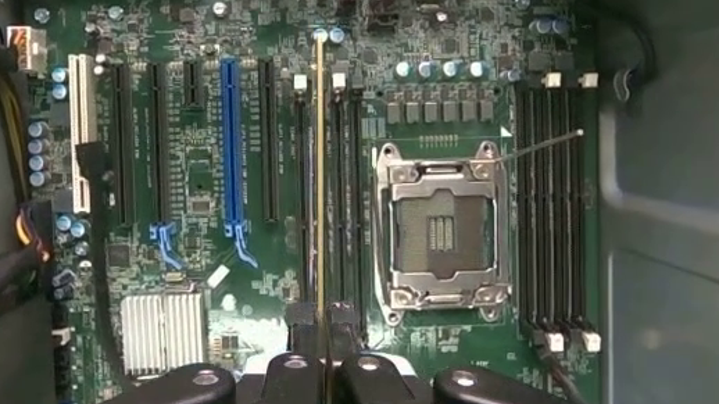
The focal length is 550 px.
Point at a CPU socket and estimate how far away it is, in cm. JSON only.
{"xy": [437, 208], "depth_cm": 30.8}
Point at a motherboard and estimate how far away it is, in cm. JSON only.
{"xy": [382, 150], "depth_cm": 30.9}
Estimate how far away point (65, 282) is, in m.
0.305
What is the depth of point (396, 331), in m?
0.312
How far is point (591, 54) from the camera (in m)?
0.311
